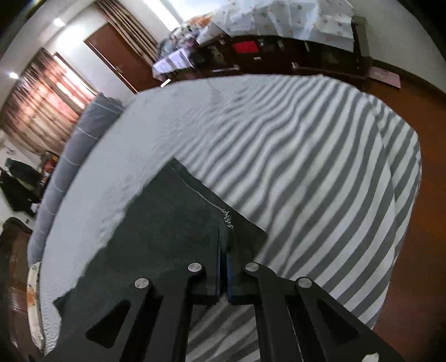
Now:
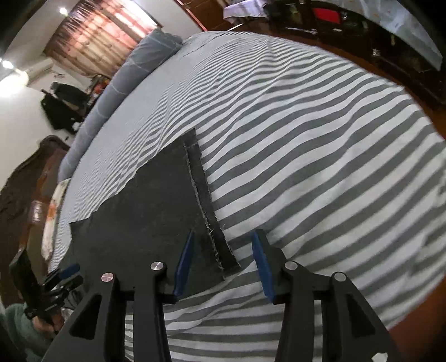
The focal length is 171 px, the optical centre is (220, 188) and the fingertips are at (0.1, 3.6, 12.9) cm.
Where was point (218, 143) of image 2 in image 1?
[201, 158]
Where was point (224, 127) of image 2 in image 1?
[201, 147]
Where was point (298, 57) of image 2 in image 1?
[236, 84]
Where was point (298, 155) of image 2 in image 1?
[271, 147]
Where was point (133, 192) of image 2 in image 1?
[126, 233]
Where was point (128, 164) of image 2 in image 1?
[109, 216]
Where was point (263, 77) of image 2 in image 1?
[215, 106]
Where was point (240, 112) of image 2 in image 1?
[210, 133]
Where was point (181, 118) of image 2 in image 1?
[155, 155]
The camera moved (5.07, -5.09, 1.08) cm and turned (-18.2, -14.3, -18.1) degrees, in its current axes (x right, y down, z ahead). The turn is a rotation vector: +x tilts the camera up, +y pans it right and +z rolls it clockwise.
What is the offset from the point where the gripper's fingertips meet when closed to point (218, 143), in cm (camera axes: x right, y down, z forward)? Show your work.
Match in image 1: (201, 158)
Lens distortion: small
With the camera's turn undone = (201, 158) rotated by (18.2, 14.3, 18.1) degrees = (265, 98)
Disparity in x = 265 - 218 = 47 px
Pixels from centre = 265 - 220 = 45 px
Depth = (focal length * move right - pixels from centre * move ahead) / disparity = (171 * 5.07 - 45 * 1.08) / 47 = (866.97 - 48.6) / 47 = 818.37 / 47 = 17.4 cm
Right of the camera = (x - centre x) * depth / focal length = (218 - 220) * 17.4 / 171 = -0.2 cm
Down from the camera = (y - centre y) * depth / focal length = (143 - 188) * 17.4 / 171 = -4.6 cm
Offset = (right, down, depth) - fingertips = (-0.2, -4.6, 17.4) - (0.1, 3.6, 12.9) = (-0.3, -8.2, 4.5) cm
Between the fingers? no
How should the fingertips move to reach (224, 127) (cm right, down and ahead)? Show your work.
Match in image 1: (201, 147)
Lens distortion: small
With the camera's turn undone = (201, 147) rotated by (18.2, 14.3, 18.1) degrees = (270, 85)
Disparity in x = 270 - 224 = 46 px
Pixels from centre = 270 - 220 = 50 px
Depth = (focal length * move right - pixels from centre * move ahead) / disparity = (171 * 5.07 - 50 * 1.08) / 46 = (866.97 - 54) / 46 = 812.97 / 46 = 17.7 cm
Right of the camera ≈ 0.4 cm
Down from the camera ≈ -6.6 cm
Offset = (right, down, depth) - fingertips = (0.4, -6.6, 17.7) - (0.1, 3.6, 12.9) = (0.3, -10.2, 4.8) cm
Between the fingers? no
